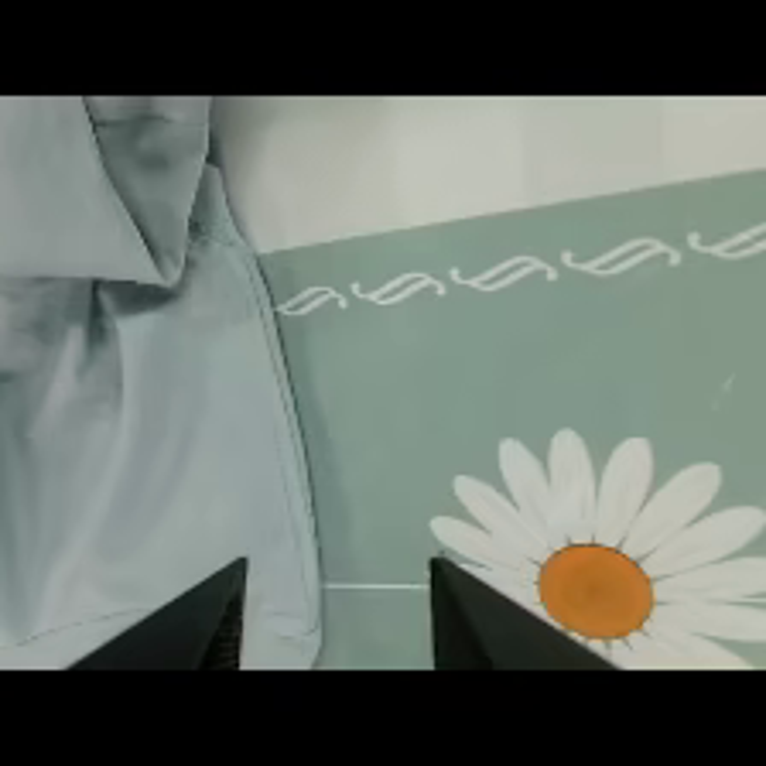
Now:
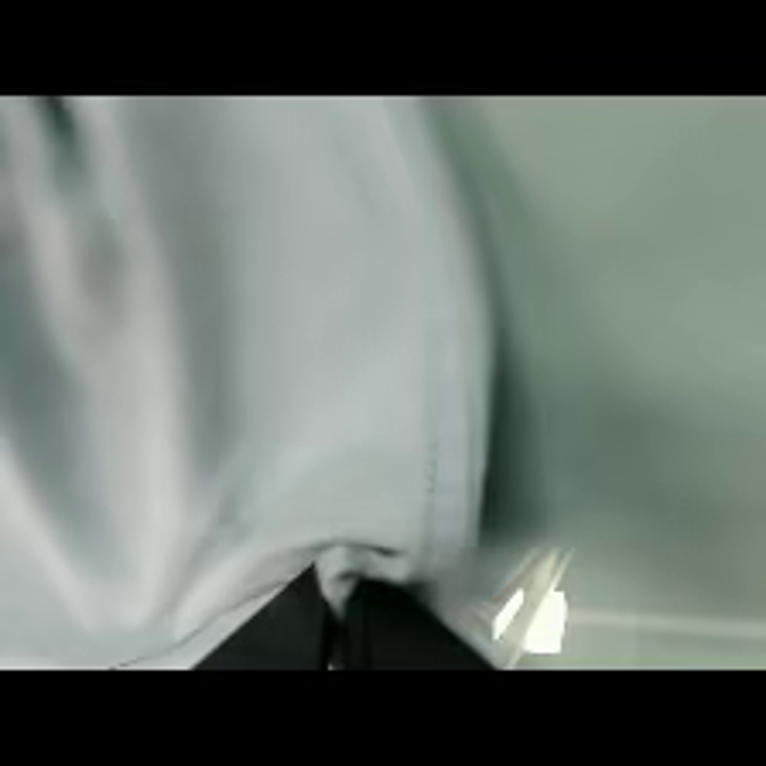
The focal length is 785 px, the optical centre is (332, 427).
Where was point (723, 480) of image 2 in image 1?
[371, 519]
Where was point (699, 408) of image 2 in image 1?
[362, 490]
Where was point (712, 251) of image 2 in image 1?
[366, 433]
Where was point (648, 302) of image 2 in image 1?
[344, 448]
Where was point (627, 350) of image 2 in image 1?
[336, 465]
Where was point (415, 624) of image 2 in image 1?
on the gripper
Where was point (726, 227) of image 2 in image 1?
[370, 426]
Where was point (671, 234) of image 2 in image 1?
[352, 425]
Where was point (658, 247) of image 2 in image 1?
[347, 429]
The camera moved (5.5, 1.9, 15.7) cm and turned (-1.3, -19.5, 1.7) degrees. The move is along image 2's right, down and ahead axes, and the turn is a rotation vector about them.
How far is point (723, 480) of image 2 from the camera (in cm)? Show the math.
Same point in image 1: (371, 519)
Lens distortion: small
Corrected for the turn = (371, 519) rotated by (1.3, 19.5, -1.7) degrees = (657, 502)
Shift in x = 657 - 723 = -66 px
Pixels from centre = 657 - 332 = 325 px
Depth = (focal length * move right - pixels from centre * move ahead) / shift = (785 * 5.5 - 325 * 15.7) / (-66) = (4317.5 - 5102.5) / (-66) = -785 / (-66) = 11.9 cm
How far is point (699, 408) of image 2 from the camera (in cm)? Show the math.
Same point in image 1: (362, 490)
Lens distortion: small
Corrected for the turn = (362, 490) rotated by (1.3, 19.5, -1.7) degrees = (646, 471)
Shift in y = 471 - 408 = 63 px
Pixels from centre = 471 - 427 = 44 px
Depth = (focal length * move down - pixels from centre * move ahead) / shift = (785 * 1.9 - 44 * 15.7) / 63 = (1491.5 - 690.8) / 63 = 800.7 / 63 = 12.7 cm
